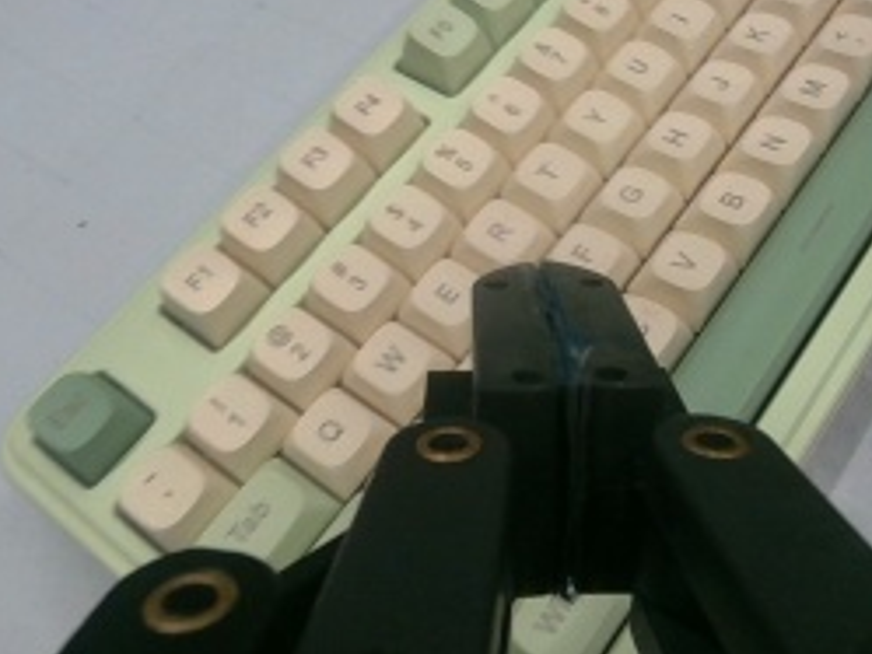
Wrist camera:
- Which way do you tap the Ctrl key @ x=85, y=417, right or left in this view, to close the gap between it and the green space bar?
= right
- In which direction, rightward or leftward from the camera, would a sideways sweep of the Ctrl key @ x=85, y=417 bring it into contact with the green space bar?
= rightward
